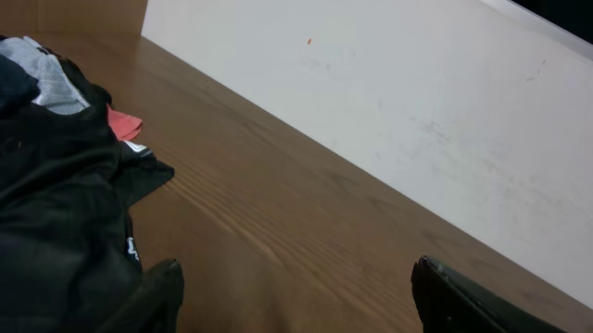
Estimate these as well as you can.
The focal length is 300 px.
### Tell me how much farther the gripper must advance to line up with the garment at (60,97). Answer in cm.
Approx. 26.4 cm.

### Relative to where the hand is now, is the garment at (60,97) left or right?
From what I can see, left.

